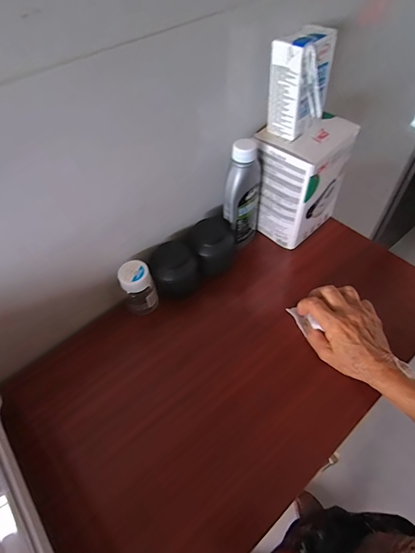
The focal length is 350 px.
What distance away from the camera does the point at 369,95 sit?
1125mm

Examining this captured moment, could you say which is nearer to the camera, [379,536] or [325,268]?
[379,536]

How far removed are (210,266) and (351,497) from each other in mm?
1000

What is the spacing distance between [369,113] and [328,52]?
3.018 feet

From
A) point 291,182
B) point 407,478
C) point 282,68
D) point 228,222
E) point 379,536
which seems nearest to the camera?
point 379,536

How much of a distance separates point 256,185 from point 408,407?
0.330 meters

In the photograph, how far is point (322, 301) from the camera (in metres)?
0.440

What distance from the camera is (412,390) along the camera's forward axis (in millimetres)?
367

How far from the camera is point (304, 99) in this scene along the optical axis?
16.29 inches

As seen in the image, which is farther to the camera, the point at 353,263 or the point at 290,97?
the point at 353,263

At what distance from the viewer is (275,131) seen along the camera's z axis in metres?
0.452

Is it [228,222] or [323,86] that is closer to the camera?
[323,86]

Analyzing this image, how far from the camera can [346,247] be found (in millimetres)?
575

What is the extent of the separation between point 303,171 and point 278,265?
0.197m

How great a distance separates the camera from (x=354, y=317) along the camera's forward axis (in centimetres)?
41.2

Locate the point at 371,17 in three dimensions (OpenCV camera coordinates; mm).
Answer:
(488, -772, 1028)

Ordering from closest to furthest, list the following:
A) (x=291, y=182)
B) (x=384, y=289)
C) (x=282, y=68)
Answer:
(x=282, y=68) < (x=291, y=182) < (x=384, y=289)

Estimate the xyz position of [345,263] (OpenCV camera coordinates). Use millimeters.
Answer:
(234, -21, 585)

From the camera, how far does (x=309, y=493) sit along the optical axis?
3.574 ft

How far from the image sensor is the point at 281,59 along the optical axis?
388mm

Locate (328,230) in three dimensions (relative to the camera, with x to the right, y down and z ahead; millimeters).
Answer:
(203, -77, 580)

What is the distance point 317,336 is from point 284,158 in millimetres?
229

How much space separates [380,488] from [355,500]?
0.084 meters
